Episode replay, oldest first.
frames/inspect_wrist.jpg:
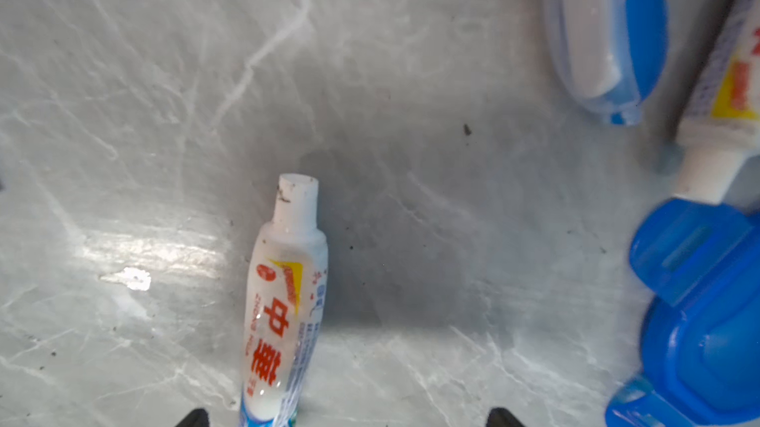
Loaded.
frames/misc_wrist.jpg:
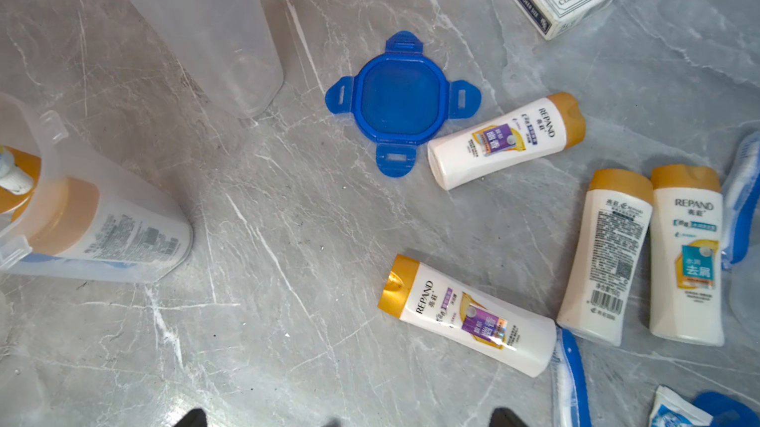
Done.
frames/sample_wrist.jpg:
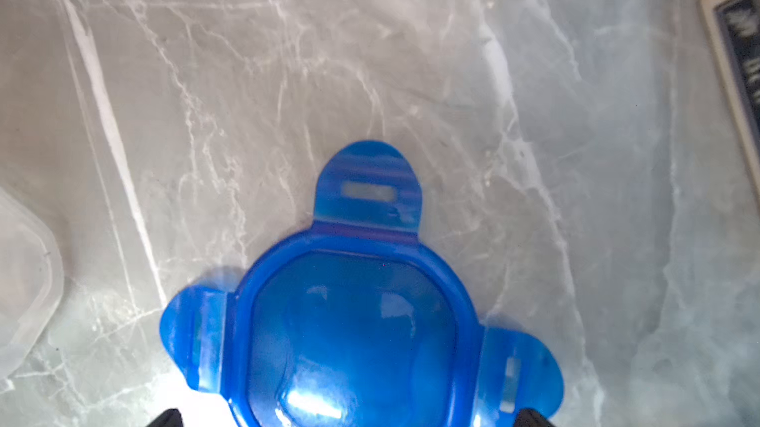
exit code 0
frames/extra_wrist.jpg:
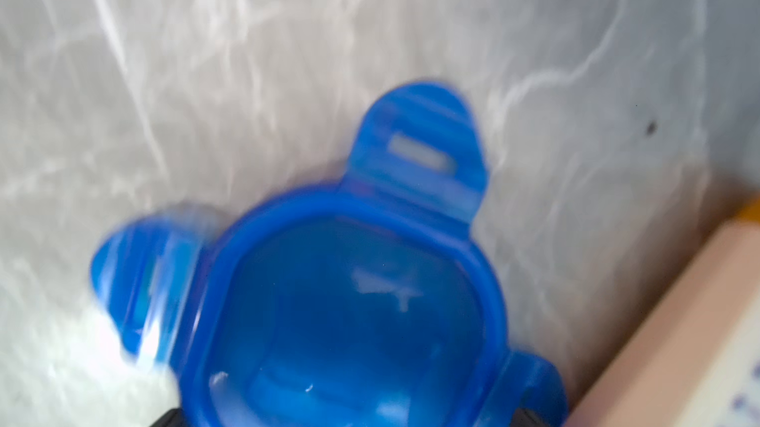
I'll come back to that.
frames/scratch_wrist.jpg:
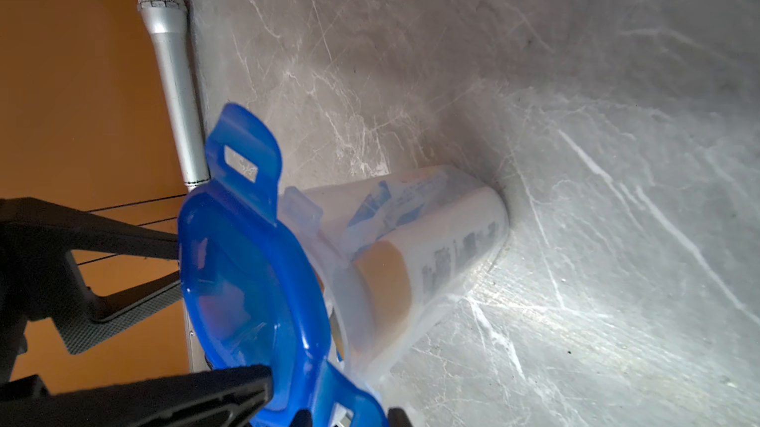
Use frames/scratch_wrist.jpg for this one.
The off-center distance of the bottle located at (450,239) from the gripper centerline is 43 mm right.
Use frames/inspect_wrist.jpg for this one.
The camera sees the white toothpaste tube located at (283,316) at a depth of 100 mm.
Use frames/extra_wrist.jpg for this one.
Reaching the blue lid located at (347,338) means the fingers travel 1 mm left, 24 mm up and 6 mm forward.
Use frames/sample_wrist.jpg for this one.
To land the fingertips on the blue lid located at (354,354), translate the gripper 1 mm right, 4 mm up and 22 mm forward.
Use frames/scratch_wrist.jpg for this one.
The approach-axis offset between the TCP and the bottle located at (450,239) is 67 mm.
